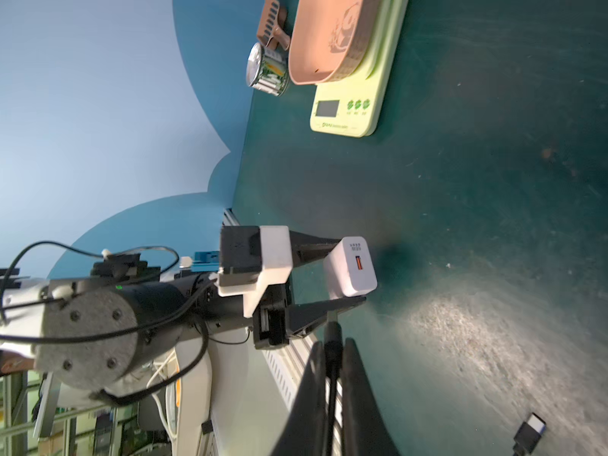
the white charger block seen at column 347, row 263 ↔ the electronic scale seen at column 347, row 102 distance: 203mm
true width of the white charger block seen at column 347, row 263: 47mm
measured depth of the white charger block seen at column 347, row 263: 225mm
